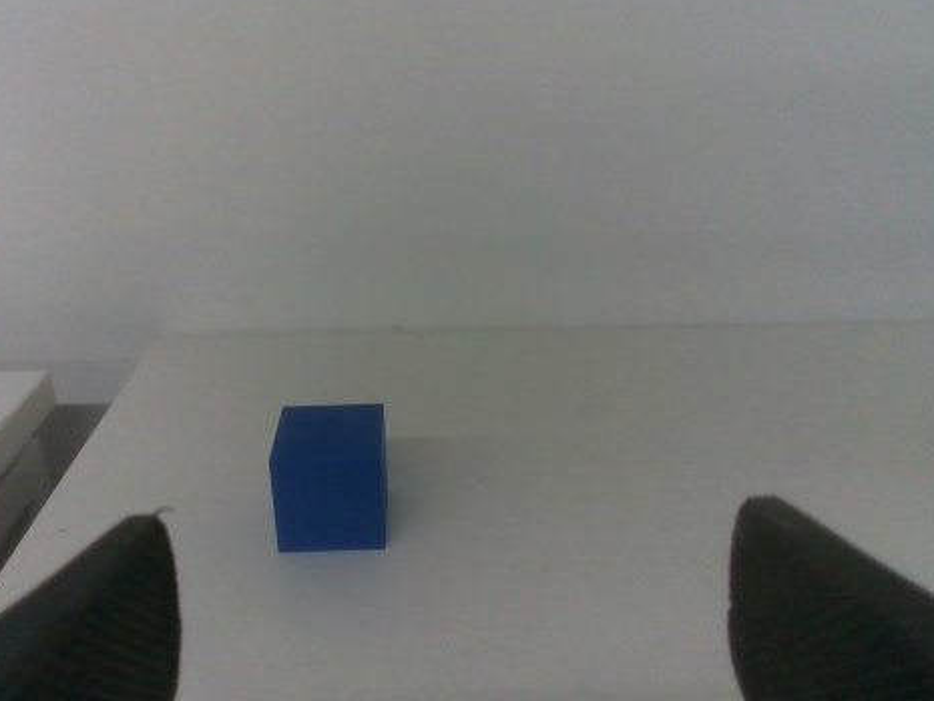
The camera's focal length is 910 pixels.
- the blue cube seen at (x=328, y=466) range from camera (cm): 40.4
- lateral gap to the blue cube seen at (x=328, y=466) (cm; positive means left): +4.6
